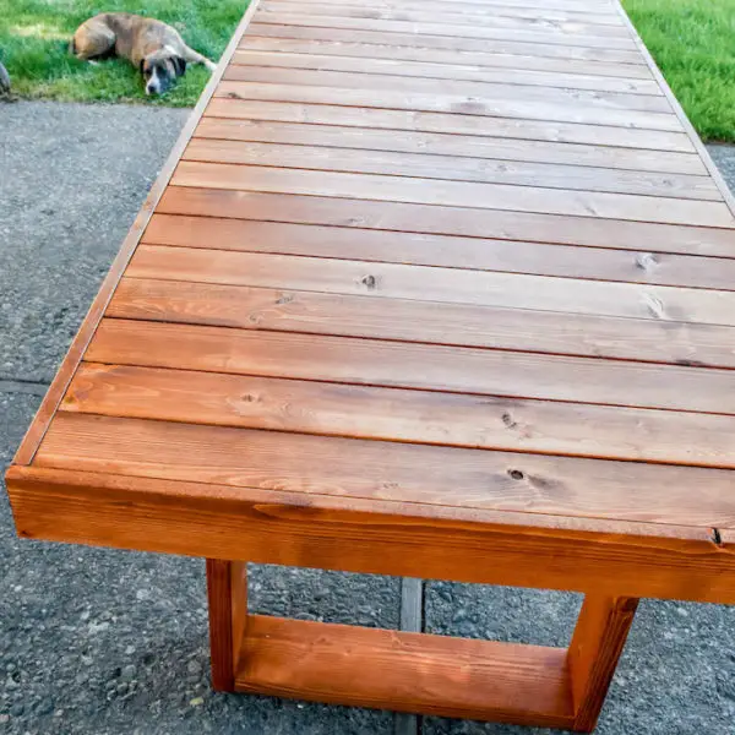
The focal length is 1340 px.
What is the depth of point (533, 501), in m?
1.824
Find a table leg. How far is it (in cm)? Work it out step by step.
Position in the image: (417, 662)
Edge pixels: (211, 643), (611, 676)
Span in the image = √((611 − 211)² + (676 − 643)²) = 401 px
Real span ≈ 65.3 cm
Depth = focal length × real span ÷ span in the image = 1340 × 65.3 ÷ 401 = 218.2 cm
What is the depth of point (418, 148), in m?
2.428
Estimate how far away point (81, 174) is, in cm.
343.2
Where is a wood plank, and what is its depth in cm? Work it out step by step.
Position in the image: (453, 168)
Edge pixels: (189, 150), (718, 190)
Span in the image = √((718 − 189)² + (190 − 150)²) = 531 px
Real span ≈ 93.8 cm
Depth = focal length × real span ÷ span in the image = 1340 × 93.8 ÷ 531 = 236.7 cm
